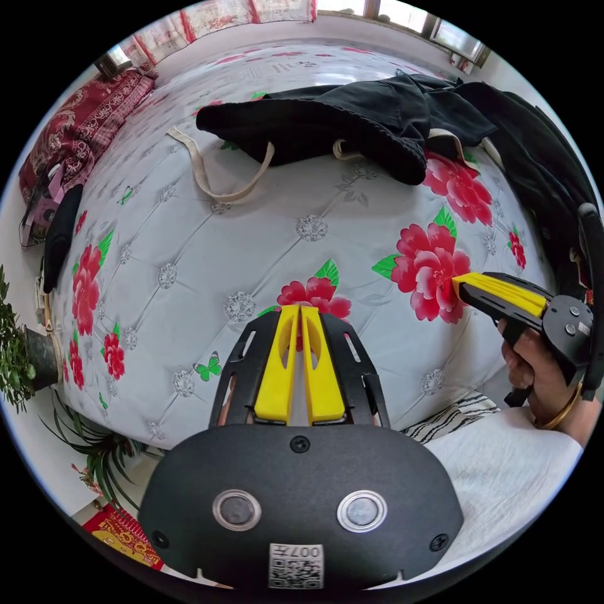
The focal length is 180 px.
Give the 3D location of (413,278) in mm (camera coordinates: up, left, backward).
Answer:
(28, -107, -156)

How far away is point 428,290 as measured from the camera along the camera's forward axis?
15.5 cm

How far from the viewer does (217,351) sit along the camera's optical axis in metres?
0.15

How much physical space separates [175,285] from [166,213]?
105 millimetres

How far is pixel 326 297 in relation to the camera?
6.09 inches

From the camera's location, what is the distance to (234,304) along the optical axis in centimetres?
15.5

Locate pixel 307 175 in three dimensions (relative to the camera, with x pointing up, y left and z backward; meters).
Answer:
(0.146, -0.002, -0.165)

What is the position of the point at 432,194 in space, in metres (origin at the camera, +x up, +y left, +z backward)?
(0.140, -0.159, -0.160)

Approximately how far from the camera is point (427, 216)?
0.16m

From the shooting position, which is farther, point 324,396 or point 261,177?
point 261,177

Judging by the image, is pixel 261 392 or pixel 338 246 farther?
pixel 338 246

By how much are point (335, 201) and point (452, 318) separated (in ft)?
0.58

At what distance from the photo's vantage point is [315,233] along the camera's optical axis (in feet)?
0.52

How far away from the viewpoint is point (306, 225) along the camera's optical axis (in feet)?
0.53

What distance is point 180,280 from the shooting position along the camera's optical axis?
15.7 centimetres

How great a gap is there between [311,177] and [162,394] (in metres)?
0.30

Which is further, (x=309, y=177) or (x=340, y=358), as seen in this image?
(x=309, y=177)

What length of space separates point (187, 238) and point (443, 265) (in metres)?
0.29

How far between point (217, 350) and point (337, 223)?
0.17 meters

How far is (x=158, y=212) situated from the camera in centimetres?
16.5

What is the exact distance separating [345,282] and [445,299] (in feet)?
0.38
